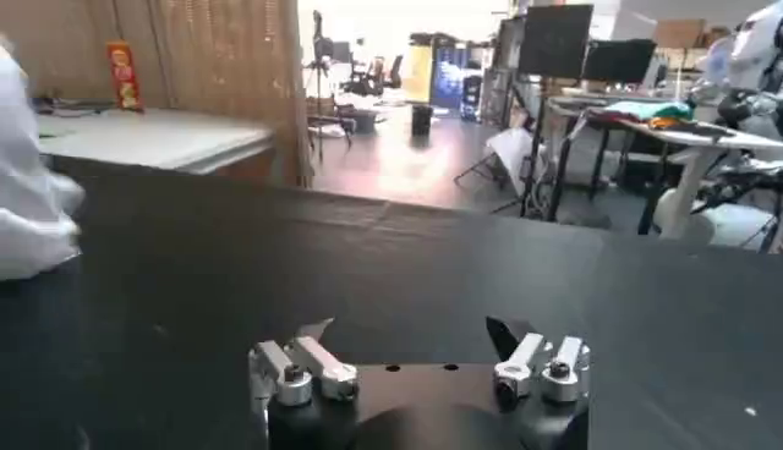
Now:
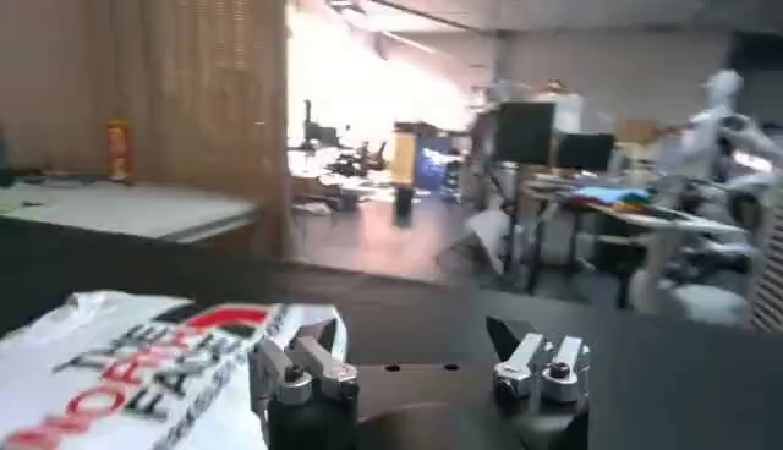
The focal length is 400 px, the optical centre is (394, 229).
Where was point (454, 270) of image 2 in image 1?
[474, 192]
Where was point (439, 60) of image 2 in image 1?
out of view
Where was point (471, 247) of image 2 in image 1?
[492, 168]
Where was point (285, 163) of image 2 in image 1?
[297, 83]
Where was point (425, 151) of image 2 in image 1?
[443, 65]
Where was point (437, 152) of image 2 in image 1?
[456, 66]
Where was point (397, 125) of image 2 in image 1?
[413, 37]
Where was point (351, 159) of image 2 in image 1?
[366, 77]
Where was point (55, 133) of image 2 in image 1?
[57, 58]
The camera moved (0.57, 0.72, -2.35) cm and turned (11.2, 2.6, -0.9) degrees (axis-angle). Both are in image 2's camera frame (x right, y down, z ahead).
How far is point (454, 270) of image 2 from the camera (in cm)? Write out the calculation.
Match in image 1: (474, 192)
Lens distortion: small
Without the rotation = (474, 192) rotated by (-11.2, -2.6, 0.9) degrees = (455, 272)
Disparity in y = 272 - 270 = 2 px, too small to triangulate
Depth by eye ≈ 335.4 cm
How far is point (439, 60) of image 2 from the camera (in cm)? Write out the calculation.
Match in image 1: out of view, so can't triangulate
Depth by eye ≈ 612.8 cm
